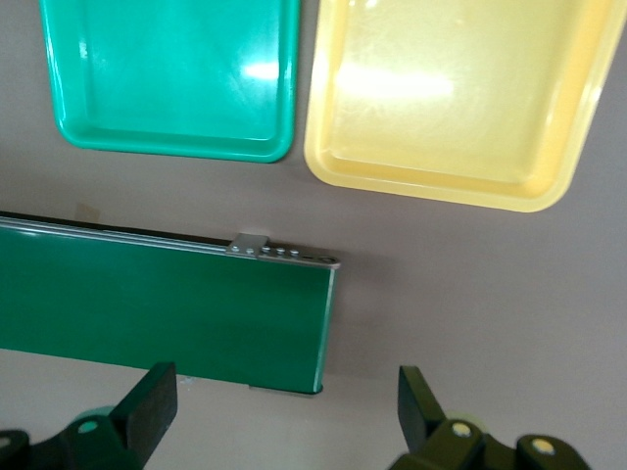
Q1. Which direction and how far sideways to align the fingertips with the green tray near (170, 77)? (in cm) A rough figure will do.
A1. About 14 cm to the left.

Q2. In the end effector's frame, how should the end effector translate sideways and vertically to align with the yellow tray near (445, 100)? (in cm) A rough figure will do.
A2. It's 14 cm to the right and 17 cm up in the gripper's frame.

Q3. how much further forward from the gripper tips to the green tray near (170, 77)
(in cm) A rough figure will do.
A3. Around 26 cm to go.

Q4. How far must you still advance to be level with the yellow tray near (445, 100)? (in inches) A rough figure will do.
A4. Approx. 9 in.

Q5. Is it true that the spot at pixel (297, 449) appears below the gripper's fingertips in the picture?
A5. Yes.

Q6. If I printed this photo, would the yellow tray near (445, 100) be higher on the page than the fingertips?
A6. Yes.

